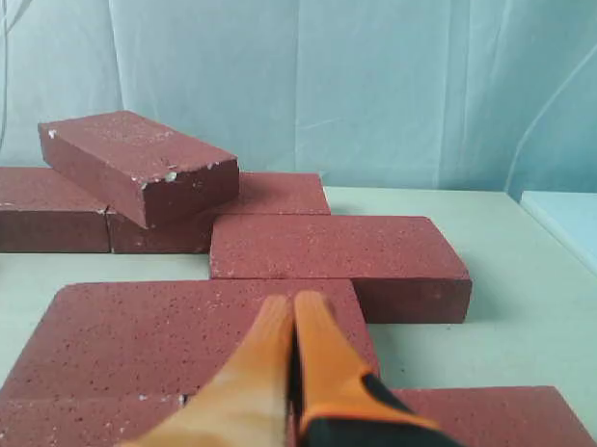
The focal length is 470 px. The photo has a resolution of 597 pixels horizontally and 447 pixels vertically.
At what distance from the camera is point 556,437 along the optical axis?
0.26 m

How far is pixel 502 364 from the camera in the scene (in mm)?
405

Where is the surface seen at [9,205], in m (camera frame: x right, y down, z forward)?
(-0.294, -0.018, 0.488)

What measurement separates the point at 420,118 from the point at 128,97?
428mm

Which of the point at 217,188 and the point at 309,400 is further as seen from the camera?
the point at 217,188

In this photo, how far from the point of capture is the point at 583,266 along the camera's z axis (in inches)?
21.66

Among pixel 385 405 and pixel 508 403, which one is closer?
pixel 385 405

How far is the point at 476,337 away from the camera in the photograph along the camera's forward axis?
1.418 feet

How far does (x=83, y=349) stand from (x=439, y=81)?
1.900 feet

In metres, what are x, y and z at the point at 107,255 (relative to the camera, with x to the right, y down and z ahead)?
(-0.200, 0.034, 0.503)

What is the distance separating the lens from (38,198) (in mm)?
502

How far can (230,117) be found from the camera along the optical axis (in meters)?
0.70

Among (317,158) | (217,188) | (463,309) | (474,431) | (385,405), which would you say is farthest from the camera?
(317,158)

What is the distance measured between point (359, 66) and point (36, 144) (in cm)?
48.8

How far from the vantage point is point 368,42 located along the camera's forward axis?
25.66 inches

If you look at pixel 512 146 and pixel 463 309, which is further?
pixel 512 146

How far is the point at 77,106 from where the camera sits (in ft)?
2.24

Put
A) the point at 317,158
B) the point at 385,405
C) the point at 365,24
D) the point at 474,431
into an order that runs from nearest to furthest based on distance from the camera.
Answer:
the point at 385,405 < the point at 474,431 < the point at 365,24 < the point at 317,158

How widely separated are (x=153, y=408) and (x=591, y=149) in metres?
0.76

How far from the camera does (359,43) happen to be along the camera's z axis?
0.65 metres

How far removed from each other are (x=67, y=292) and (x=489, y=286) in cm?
40.1

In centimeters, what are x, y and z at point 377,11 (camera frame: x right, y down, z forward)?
(10.6, -28.6, 63.2)

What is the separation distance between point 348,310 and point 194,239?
21.1 cm
